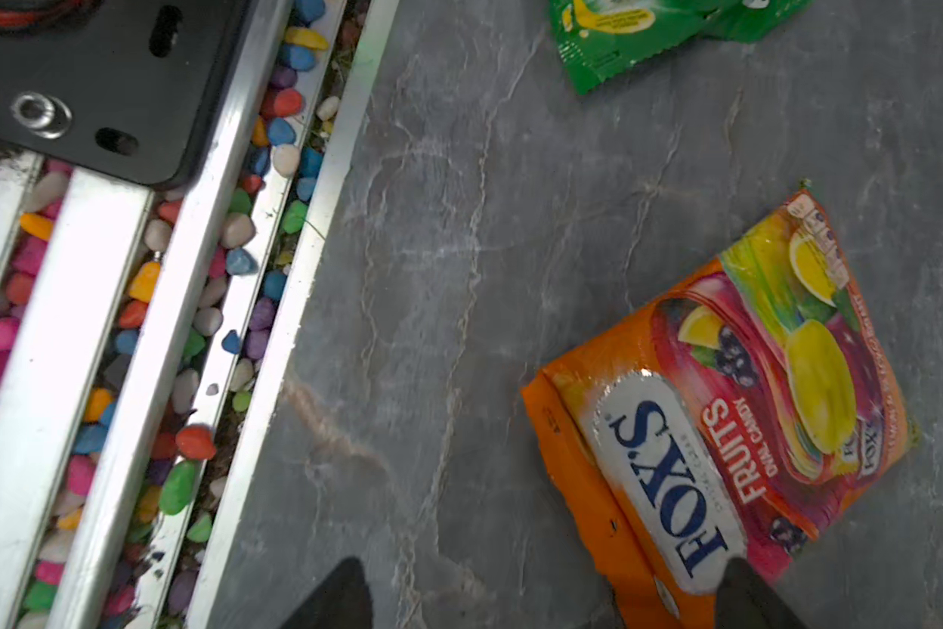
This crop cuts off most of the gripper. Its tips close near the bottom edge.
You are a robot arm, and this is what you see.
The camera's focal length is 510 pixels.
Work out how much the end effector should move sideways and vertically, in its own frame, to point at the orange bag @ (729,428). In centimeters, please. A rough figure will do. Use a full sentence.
The in-plane displacement from the gripper axis to the orange bag @ (729,428) amounts to 7 centimeters to the right and 4 centimeters down.

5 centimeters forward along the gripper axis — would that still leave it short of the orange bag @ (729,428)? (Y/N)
Y

